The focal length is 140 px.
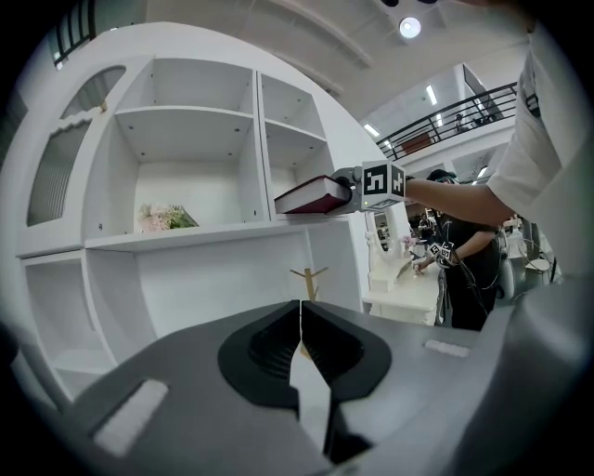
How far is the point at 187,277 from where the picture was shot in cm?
37.8

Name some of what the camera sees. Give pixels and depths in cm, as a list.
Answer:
- book [311, 195]: 29.1 cm

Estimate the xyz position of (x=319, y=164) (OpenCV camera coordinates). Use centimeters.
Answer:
(8.7, -29.0, 52.7)

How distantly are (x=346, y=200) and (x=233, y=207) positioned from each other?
396 millimetres

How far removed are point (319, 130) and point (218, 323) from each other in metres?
0.66

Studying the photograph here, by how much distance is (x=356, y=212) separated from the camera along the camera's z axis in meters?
0.95

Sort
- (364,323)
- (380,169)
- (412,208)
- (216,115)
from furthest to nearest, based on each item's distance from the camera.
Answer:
(412,208)
(216,115)
(380,169)
(364,323)

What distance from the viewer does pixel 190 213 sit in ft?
1.33

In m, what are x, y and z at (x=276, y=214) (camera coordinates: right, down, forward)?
(-0.052, -0.051, 0.325)

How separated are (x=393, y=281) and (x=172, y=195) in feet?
4.30

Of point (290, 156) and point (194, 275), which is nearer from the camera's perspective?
point (194, 275)

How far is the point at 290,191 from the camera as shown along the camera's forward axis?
32.3cm

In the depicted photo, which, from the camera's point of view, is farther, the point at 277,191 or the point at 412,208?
the point at 412,208

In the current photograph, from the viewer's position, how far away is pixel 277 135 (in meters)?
0.40

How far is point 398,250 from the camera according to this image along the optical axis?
1.26 metres

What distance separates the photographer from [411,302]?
629mm

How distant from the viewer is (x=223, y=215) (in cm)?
46.6

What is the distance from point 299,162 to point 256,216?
15.49 inches
